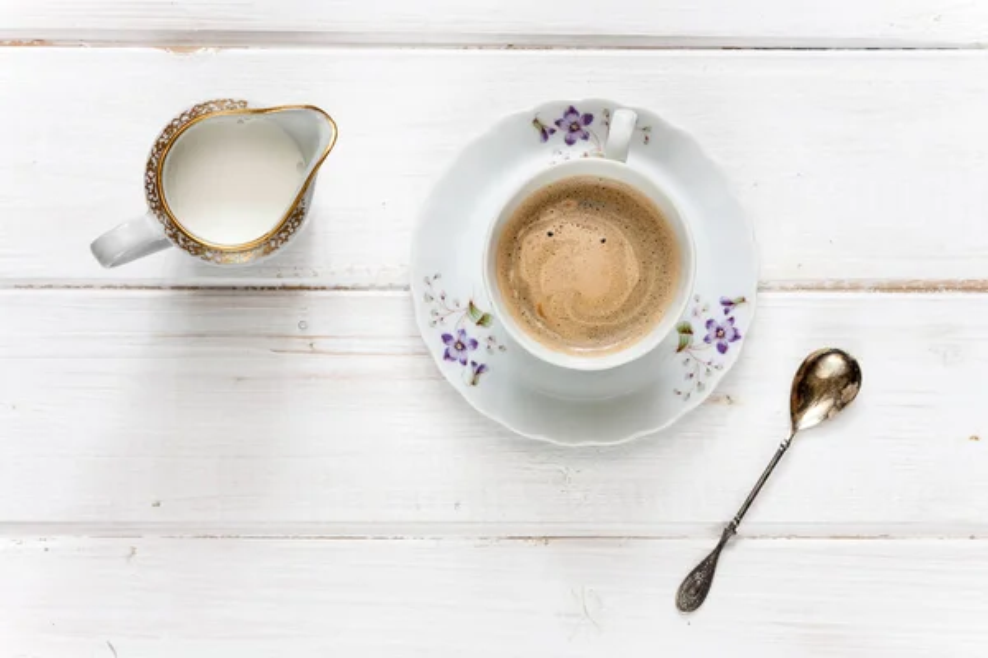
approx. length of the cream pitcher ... 0.108 metres
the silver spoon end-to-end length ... 0.126 metres
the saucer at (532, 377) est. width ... 0.140 metres
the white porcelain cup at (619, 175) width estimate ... 0.082 metres
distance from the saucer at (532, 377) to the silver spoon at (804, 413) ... 0.114 metres
